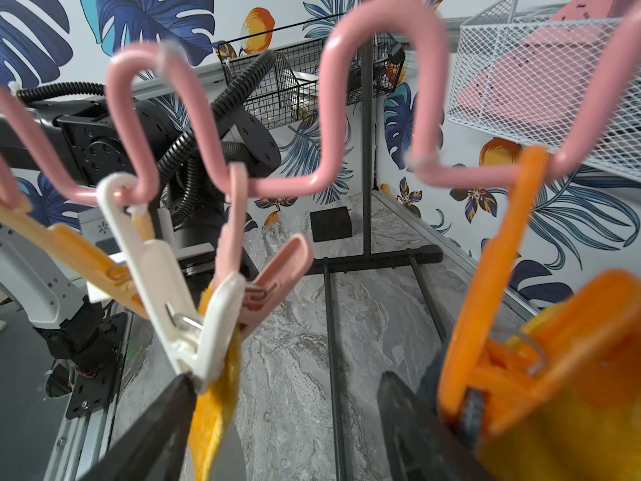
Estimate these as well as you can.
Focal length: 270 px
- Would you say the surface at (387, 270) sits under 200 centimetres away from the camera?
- Yes.
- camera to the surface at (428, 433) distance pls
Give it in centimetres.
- Roughly 7.6 centimetres.
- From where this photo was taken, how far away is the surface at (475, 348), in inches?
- The surface at (475, 348) sits about 3.1 inches away.
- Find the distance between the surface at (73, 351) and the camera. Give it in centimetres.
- The surface at (73, 351) sits about 41.9 centimetres away.
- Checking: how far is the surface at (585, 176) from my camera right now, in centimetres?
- Close to 41.9 centimetres.
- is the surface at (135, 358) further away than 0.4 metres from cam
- Yes.
